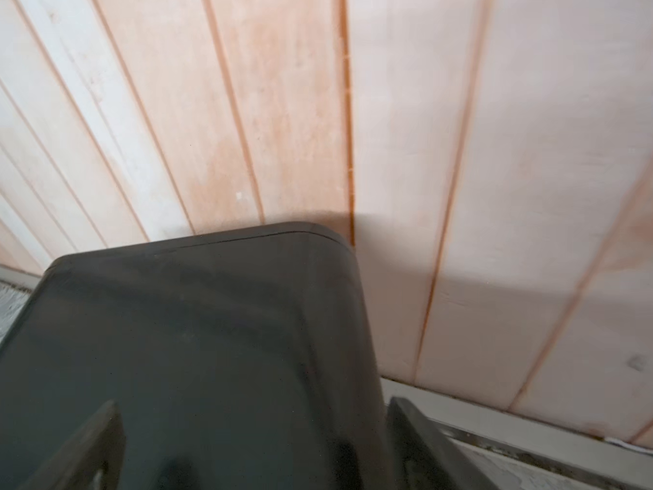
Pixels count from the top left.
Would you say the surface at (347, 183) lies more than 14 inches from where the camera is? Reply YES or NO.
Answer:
NO
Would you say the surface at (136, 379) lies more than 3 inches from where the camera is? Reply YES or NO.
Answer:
YES
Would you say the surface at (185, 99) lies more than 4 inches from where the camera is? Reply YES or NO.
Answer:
YES
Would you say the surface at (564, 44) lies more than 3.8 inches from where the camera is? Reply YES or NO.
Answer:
YES
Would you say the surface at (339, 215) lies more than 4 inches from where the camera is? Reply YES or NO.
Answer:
YES
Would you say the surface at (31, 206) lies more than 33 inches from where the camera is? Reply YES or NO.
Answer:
NO
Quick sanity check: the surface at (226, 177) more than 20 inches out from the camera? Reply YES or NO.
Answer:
NO
